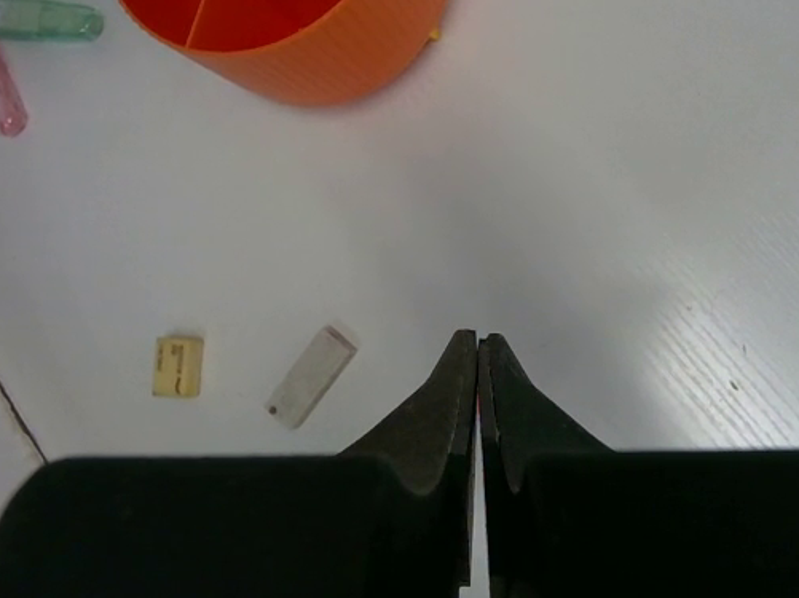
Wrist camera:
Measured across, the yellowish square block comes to 24 millimetres.
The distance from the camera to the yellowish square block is 345 millimetres.
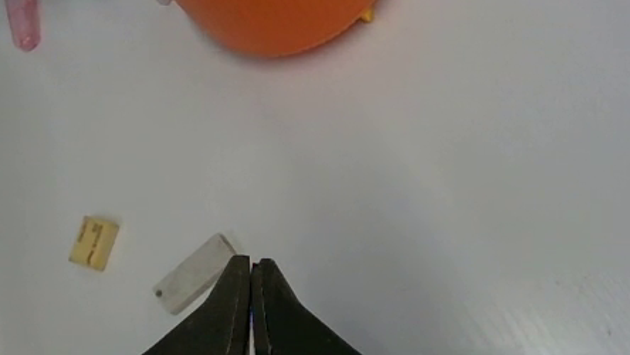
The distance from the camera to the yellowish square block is 369 millimetres.
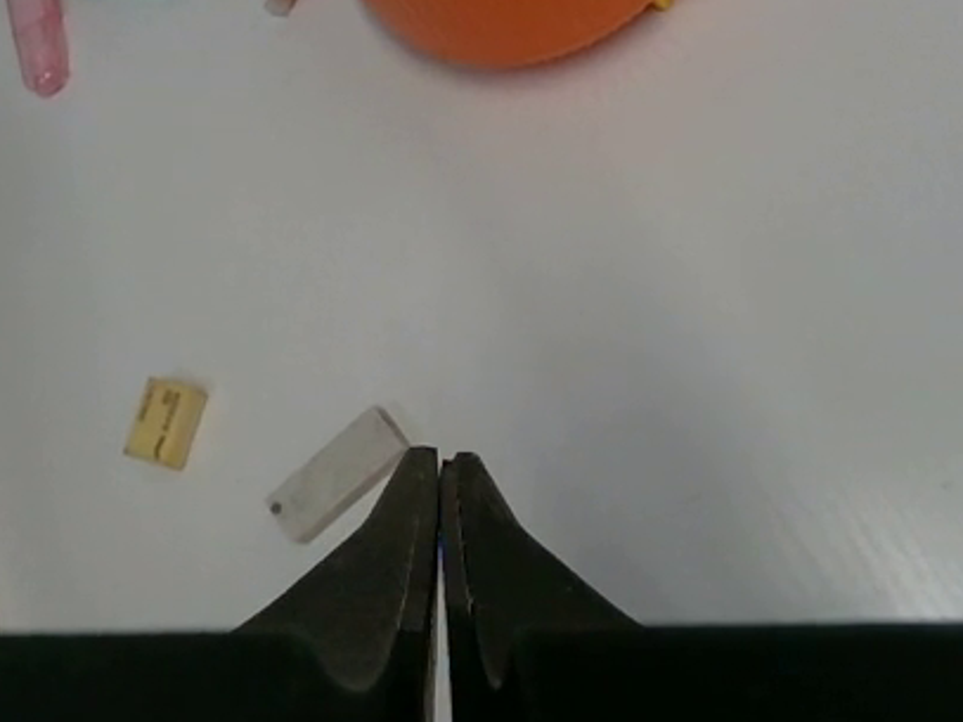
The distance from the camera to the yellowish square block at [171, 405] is 365 millimetres.
